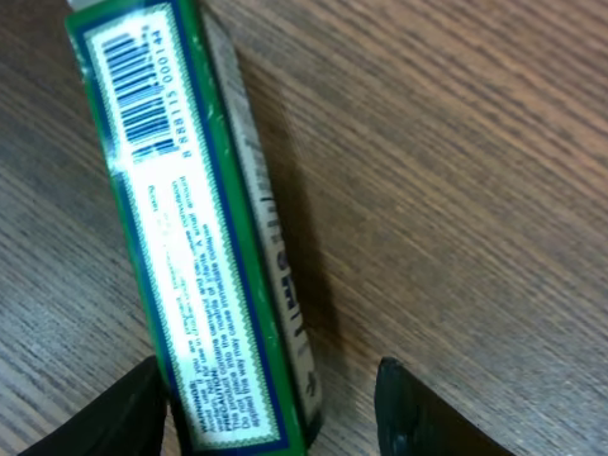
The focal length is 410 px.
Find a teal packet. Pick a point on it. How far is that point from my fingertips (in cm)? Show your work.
Where the fingertips would meet: at (270, 377), depth ≈ 9.5 cm
Teal packet: at (164, 84), depth ≈ 7.5 cm
Forward = object depth − fingertip depth = 7.5 − 9.5 = -2.0 cm
Right of the fingertips ≈ -1.9 cm
Down from the fingertips ≈ -6.1 cm
Distance = √(forward² + right² + down²) = √((-2.0)² + (-1.9)² + (-6.1)²) = 6.7 cm
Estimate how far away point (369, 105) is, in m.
0.102
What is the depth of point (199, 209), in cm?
7.6
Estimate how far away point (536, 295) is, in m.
0.098
